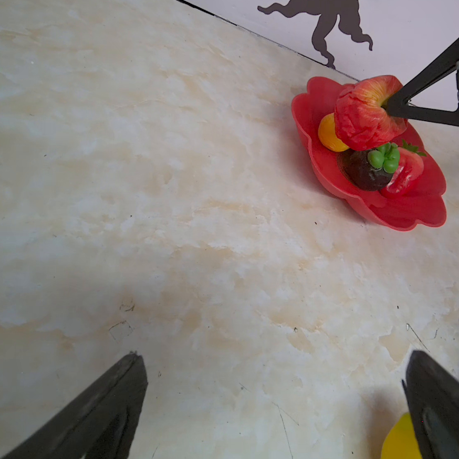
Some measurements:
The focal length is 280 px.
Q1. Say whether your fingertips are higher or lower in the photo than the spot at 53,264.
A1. lower

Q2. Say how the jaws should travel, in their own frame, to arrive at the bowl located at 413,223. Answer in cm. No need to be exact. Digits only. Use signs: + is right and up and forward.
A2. 17, -7, 22

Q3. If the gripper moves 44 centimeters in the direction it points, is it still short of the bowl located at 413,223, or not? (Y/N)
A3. N

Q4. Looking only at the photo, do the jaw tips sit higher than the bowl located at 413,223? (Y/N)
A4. N

